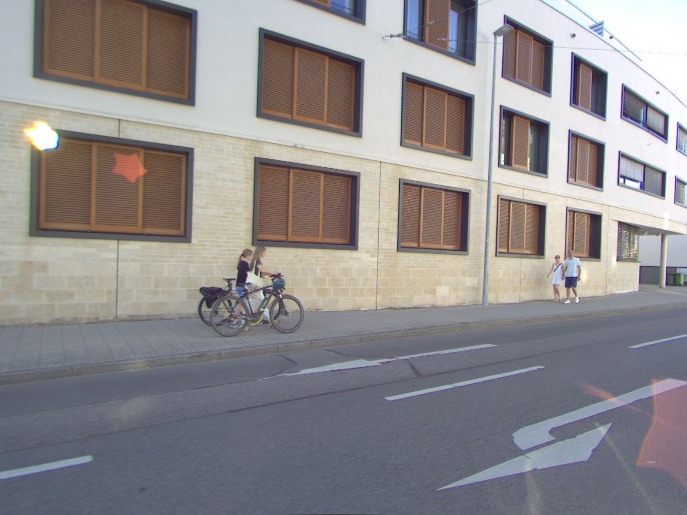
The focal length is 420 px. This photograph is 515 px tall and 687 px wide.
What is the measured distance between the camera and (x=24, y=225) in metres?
8.17

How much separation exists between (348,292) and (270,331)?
3.78m

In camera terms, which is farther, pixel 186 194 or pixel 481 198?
pixel 481 198

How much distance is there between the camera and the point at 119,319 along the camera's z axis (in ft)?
29.1

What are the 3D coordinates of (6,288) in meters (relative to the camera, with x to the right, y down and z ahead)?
(-6.48, 0.58, 8.05)

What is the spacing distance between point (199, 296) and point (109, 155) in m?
3.46

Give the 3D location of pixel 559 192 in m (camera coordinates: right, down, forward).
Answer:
(8.62, -2.51, 17.03)

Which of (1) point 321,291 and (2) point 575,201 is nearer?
(1) point 321,291

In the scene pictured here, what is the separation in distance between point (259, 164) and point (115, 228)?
361 centimetres

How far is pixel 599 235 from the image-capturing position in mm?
19193

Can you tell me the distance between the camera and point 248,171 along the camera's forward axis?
10.2 meters

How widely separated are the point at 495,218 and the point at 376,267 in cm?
536

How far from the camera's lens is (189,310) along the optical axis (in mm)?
9586

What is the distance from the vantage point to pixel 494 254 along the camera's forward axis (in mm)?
14930

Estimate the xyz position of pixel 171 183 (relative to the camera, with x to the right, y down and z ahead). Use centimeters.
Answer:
(-391, -162, 957)

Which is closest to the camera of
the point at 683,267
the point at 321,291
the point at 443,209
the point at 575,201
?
the point at 321,291

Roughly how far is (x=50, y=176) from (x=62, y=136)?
81 cm

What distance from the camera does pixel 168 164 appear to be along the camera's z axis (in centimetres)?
956

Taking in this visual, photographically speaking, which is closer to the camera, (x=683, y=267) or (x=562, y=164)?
(x=562, y=164)

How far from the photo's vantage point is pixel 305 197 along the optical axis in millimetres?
11144

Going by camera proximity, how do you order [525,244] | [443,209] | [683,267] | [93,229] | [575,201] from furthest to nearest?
[683,267] > [575,201] > [525,244] > [443,209] > [93,229]

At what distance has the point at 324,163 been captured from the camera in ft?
36.8

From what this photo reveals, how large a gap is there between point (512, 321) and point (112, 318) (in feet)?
31.7
